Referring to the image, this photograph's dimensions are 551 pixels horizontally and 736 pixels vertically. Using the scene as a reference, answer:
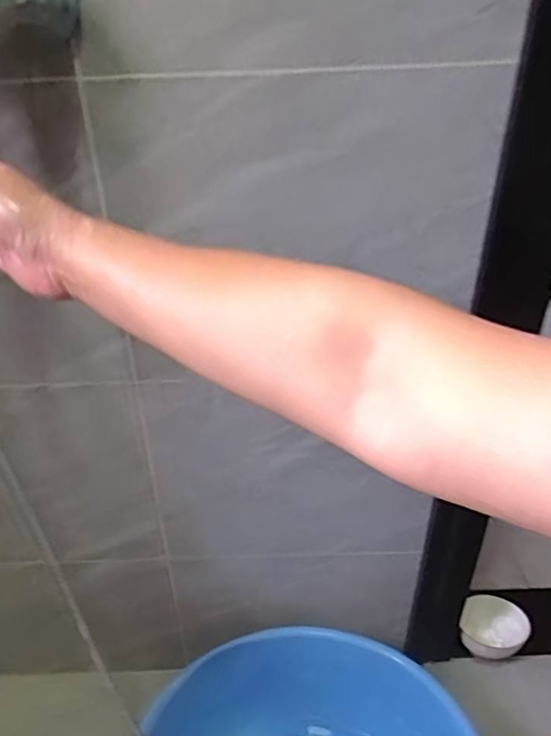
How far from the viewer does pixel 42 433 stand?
751 millimetres

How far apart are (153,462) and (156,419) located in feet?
0.237

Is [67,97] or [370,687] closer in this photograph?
[67,97]

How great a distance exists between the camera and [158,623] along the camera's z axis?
94.2cm

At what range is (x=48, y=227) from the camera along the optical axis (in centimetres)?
37.2

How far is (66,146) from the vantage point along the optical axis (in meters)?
0.636

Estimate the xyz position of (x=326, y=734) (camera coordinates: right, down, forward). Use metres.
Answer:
(0.085, 0.607, 0.835)

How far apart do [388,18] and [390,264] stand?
8.48 inches

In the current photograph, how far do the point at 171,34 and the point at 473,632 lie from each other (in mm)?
968

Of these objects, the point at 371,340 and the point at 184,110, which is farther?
the point at 184,110

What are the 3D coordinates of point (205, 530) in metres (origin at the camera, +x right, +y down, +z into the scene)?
(-0.110, 0.258, 0.860)

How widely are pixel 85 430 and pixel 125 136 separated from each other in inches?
13.49

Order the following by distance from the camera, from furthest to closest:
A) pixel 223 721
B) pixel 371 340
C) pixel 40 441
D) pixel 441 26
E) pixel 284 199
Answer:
pixel 223 721
pixel 40 441
pixel 284 199
pixel 441 26
pixel 371 340

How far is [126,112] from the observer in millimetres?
634

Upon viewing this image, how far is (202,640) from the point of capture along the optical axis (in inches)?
38.33

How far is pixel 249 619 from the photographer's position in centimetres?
94.3

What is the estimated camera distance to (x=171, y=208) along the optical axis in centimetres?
68.0

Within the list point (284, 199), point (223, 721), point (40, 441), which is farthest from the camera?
point (223, 721)

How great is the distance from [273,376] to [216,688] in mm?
797

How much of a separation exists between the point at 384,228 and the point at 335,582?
1.780ft

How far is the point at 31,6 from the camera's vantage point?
1.815 ft

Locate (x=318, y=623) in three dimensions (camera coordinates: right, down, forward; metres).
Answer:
(0.076, 0.450, 0.933)

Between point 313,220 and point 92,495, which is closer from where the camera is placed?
point 313,220
